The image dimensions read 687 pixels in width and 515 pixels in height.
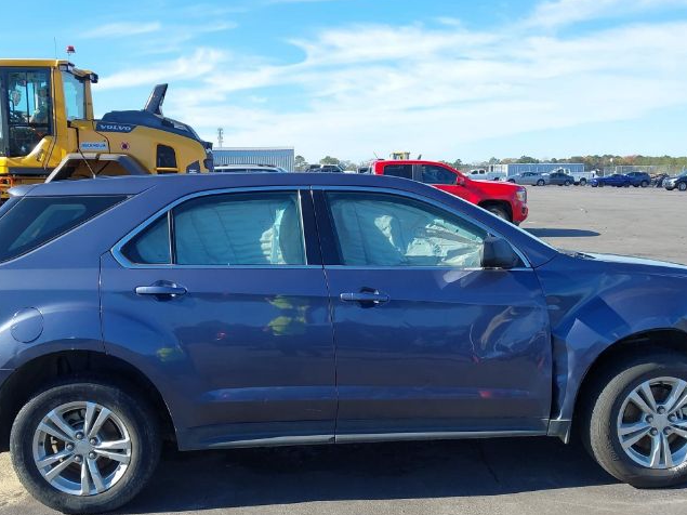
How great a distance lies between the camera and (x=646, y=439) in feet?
13.6

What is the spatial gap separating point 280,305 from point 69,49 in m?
10.7

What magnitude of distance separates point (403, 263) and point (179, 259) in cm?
123

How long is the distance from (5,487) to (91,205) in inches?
68.9

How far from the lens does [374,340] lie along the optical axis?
382 centimetres

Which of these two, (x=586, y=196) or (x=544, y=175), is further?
(x=544, y=175)

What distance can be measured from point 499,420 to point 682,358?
110 centimetres

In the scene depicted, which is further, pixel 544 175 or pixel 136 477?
pixel 544 175

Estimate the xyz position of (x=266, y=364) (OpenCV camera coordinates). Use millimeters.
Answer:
(-407, 565, 3777)

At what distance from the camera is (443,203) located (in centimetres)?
414

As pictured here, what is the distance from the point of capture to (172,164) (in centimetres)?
1329

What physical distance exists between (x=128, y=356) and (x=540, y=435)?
2315 mm

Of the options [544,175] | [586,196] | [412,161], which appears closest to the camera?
[412,161]

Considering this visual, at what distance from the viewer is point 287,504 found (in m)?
3.93

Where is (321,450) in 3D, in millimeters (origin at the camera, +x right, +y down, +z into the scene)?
(-143, 1279, 4708)

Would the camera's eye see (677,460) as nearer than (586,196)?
Yes

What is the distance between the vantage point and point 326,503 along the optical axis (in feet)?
12.9

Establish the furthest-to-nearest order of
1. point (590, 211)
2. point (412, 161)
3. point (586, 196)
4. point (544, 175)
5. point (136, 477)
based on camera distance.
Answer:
point (544, 175) > point (586, 196) > point (590, 211) > point (412, 161) > point (136, 477)

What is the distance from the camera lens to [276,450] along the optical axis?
4.69 metres

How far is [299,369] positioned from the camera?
3.80 m

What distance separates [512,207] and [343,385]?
15.2m

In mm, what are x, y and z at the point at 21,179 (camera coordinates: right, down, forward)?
(-5584, -1356, 12373)

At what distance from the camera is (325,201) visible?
13.4ft
